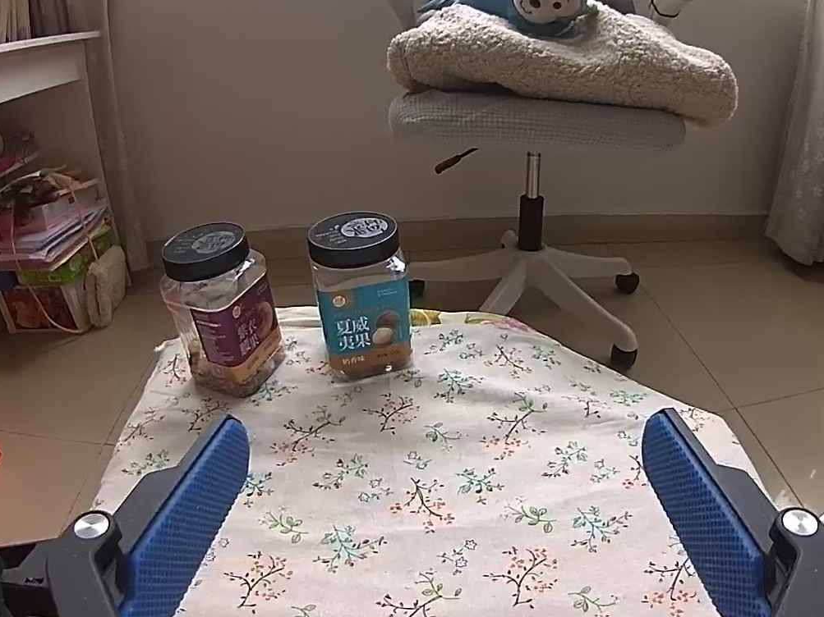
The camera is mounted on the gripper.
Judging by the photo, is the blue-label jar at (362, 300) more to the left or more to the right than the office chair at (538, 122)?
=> left
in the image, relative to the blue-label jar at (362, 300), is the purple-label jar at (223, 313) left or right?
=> left
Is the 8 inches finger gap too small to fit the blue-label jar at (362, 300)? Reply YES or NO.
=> NO
